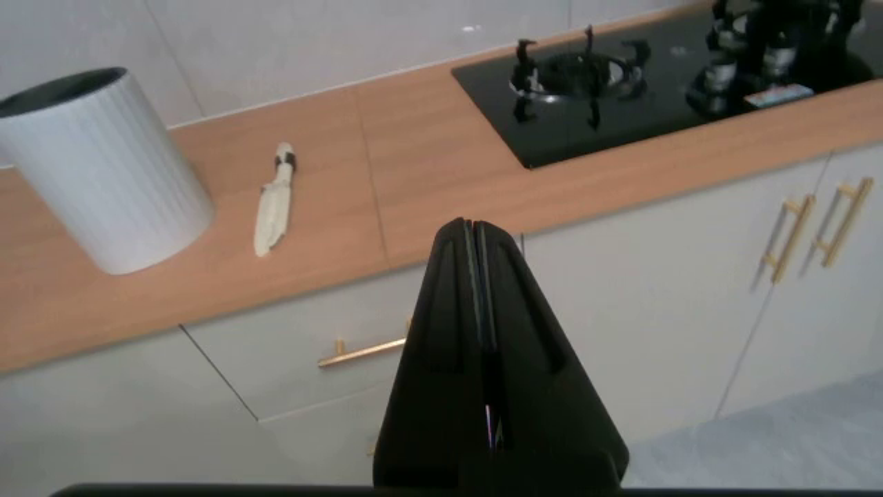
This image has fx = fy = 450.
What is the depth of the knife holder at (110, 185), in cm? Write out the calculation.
Physical span ≈ 22.6 cm
Opposite edges: (47, 83), (158, 261)
Apparent span = √((158 − 47)² + (261 − 83)²) = 210 px
Depth = focal length × physical span / apparent span = 450 × 22.6 / 210 = 48.4 cm
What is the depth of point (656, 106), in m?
0.594
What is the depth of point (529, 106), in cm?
65.2
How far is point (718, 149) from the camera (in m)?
0.503
